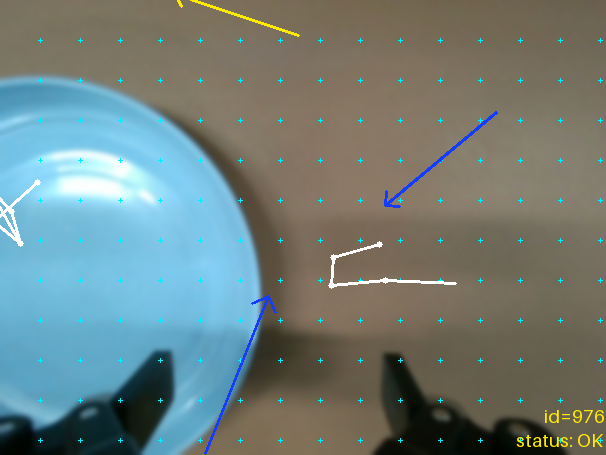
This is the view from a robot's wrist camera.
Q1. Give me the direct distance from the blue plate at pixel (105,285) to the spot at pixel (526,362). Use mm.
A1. 231 millimeters

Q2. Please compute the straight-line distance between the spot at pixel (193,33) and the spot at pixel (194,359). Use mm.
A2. 168 millimeters

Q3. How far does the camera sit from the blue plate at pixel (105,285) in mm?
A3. 192 millimeters

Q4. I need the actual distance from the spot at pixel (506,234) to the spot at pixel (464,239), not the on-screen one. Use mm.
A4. 22 millimeters

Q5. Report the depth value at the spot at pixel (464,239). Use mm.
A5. 193 millimeters

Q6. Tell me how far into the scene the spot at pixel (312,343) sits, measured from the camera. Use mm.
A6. 200 millimeters

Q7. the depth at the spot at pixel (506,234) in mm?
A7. 192 millimeters

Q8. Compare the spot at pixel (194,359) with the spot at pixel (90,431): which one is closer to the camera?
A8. the spot at pixel (90,431)

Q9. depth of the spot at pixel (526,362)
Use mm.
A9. 200 millimeters

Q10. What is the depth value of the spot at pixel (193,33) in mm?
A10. 184 millimeters

